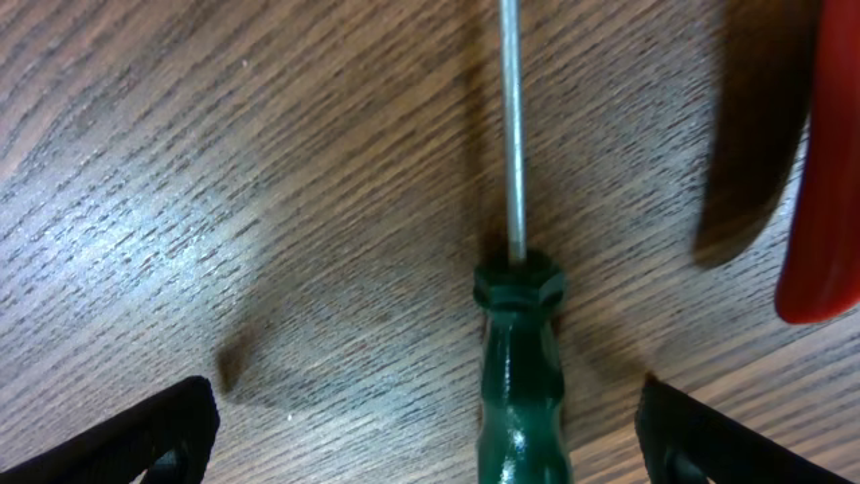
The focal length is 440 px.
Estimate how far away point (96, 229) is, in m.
0.09
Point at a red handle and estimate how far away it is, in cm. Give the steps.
Pixel: (820, 281)
Edges: (817, 45), (817, 320)
Span in pixels = 320 − 45 = 275 px
Real span ≈ 4.2 cm
Distance from the camera = focal length × real span ÷ span in pixels = 440 × 4.2 ÷ 275 = 6.7 cm
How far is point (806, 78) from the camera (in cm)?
7.1
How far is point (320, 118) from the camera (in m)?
0.08
